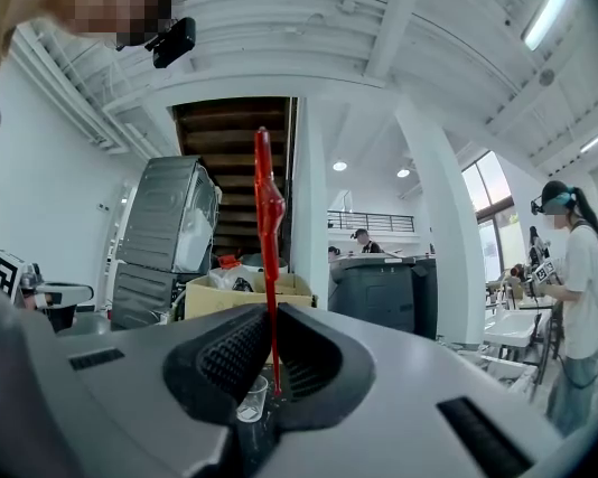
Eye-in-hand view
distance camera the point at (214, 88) approximately 40.3 inches
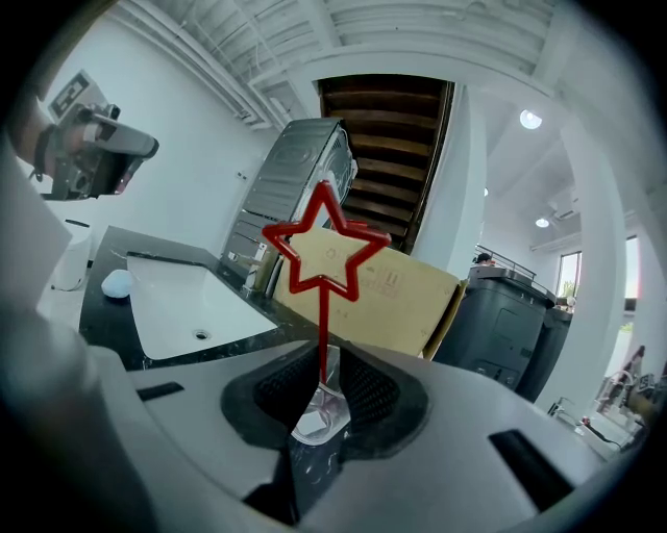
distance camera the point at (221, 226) approximately 88.5 inches
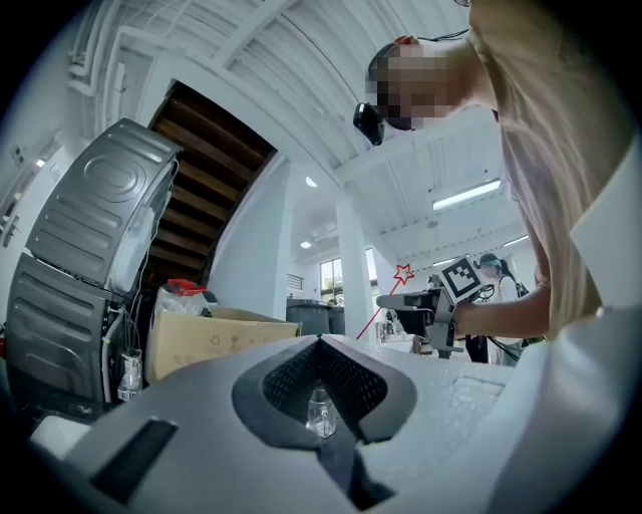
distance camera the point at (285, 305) approximately 35.8 inches
